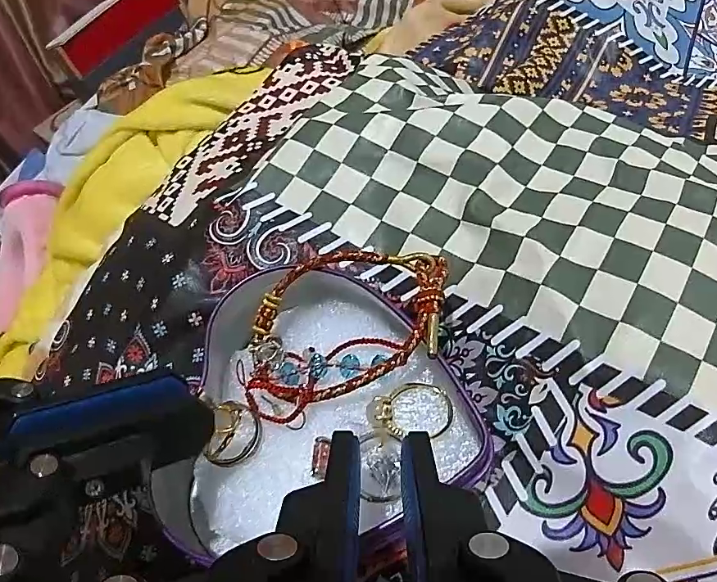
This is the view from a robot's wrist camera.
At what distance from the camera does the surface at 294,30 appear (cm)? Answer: That's 68.3 centimeters.
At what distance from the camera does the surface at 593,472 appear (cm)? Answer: That's 13.0 centimeters.
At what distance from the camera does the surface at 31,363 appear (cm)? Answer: That's 27.1 centimeters.
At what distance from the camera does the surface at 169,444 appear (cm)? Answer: That's 11.9 centimeters.
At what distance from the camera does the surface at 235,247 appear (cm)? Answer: That's 20.9 centimeters.
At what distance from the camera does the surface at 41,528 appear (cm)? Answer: That's 7.8 centimeters.
